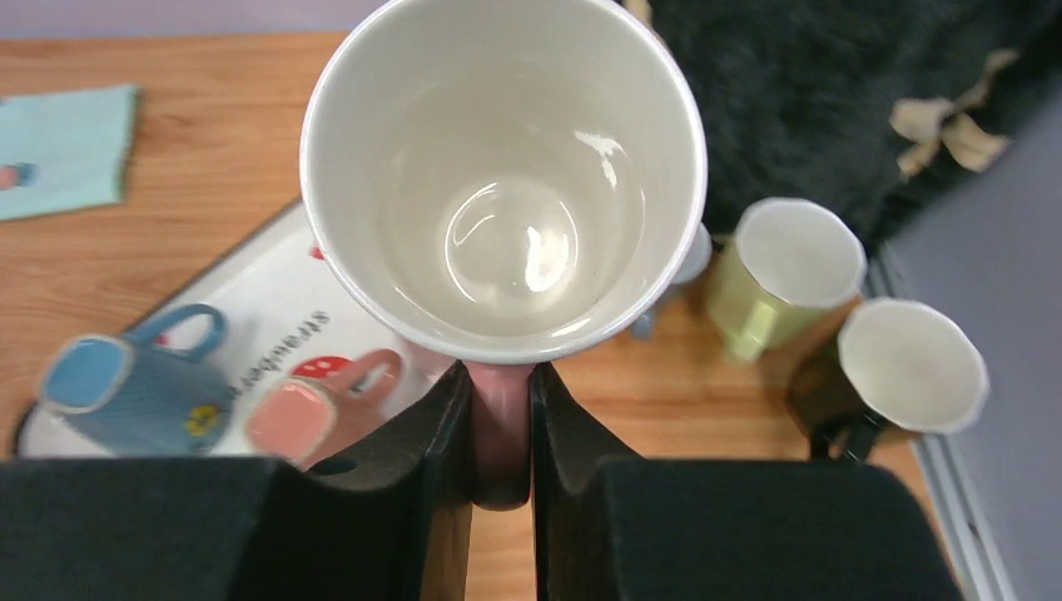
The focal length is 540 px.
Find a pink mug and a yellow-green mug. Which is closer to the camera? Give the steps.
Pink mug: at (314, 416), depth ≈ 31.6 cm
Yellow-green mug: at (787, 276), depth ≈ 34.9 cm
Comparison: 31.6 < 34.9
Closer: pink mug
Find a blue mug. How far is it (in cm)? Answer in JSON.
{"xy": [138, 393], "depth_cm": 33.4}
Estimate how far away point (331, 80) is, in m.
0.107
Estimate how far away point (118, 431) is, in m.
0.338
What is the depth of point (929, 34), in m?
0.309
